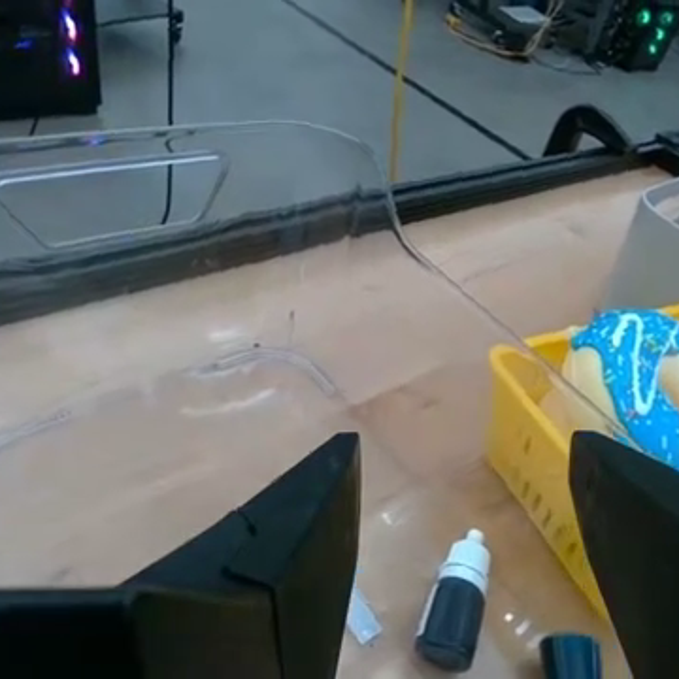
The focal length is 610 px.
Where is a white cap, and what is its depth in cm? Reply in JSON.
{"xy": [466, 564], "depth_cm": 21.6}
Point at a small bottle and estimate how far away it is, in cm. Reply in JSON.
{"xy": [449, 623], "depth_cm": 20.2}
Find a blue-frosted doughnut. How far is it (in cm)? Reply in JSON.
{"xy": [634, 338], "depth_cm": 22.9}
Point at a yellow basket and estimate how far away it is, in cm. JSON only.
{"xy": [529, 444], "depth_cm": 23.2}
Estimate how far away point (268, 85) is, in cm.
264.3
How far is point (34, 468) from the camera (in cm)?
22.1
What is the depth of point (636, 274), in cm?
34.3
